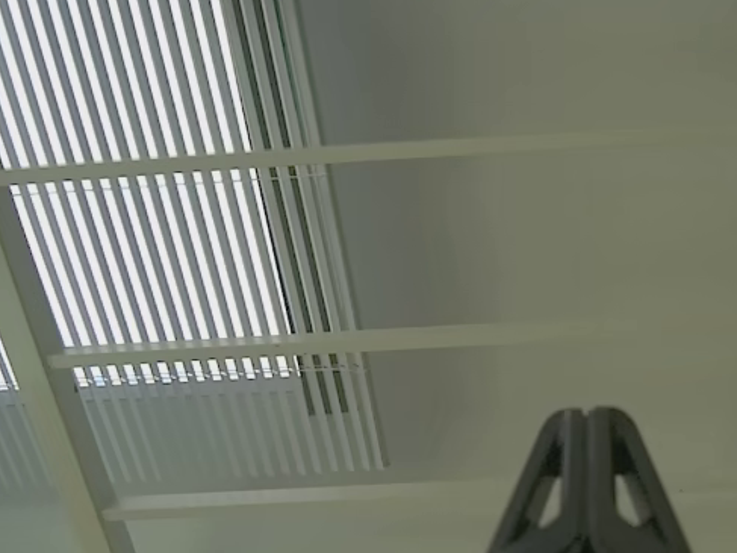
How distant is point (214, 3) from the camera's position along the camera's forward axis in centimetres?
94.7

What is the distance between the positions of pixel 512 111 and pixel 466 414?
43.3cm

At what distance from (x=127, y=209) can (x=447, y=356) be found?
0.448 meters

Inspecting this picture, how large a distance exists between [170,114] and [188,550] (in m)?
0.602

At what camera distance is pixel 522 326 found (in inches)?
30.05

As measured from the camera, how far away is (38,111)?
1.032 m

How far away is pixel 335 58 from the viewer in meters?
1.020

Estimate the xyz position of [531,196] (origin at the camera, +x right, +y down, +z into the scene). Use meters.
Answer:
(0.220, -0.111, 0.991)

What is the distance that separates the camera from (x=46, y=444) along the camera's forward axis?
3.063ft

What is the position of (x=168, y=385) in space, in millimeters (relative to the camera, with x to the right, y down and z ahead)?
(-278, 160, 1146)

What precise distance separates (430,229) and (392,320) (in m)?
0.148

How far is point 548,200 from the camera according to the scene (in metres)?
0.987

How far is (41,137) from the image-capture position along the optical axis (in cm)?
103.5

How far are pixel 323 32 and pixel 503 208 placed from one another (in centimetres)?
31.5

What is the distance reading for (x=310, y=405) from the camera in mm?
1094

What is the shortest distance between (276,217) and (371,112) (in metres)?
0.187

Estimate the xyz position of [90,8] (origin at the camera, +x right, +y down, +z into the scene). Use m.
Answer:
(-0.309, -0.305, 0.983)

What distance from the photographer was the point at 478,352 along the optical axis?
41.15 inches
